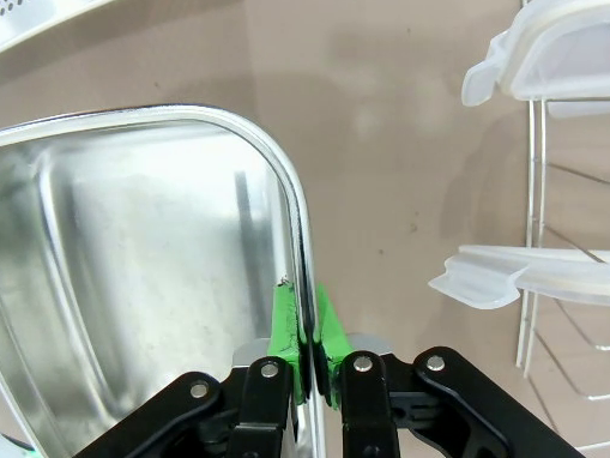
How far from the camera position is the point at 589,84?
20.9 cm

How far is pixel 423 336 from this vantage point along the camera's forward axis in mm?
277

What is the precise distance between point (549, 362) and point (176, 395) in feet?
0.87

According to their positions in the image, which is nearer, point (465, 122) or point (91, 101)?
point (465, 122)

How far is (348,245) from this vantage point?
275 mm

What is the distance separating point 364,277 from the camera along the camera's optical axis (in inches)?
10.92

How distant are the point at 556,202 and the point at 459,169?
0.07m

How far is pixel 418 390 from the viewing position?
0.10 meters

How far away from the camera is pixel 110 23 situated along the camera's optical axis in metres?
0.28

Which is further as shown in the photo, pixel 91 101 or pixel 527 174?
pixel 91 101

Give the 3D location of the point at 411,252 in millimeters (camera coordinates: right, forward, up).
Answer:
(67, 267, -15)

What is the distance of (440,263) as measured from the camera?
0.26 m

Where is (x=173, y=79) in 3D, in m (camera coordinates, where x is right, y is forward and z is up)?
(-0.092, 0.280, 0.102)

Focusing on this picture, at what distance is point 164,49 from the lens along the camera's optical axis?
27.7cm

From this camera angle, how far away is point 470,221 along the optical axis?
255 millimetres

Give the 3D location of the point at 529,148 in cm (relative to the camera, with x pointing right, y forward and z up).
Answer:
(13.6, 23.7, 4.9)

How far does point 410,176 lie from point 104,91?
23.2 cm

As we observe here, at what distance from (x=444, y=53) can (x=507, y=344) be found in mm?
193

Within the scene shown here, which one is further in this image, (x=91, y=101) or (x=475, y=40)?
(x=91, y=101)

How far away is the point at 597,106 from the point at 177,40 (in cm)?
28.0

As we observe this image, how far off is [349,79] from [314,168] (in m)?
0.06
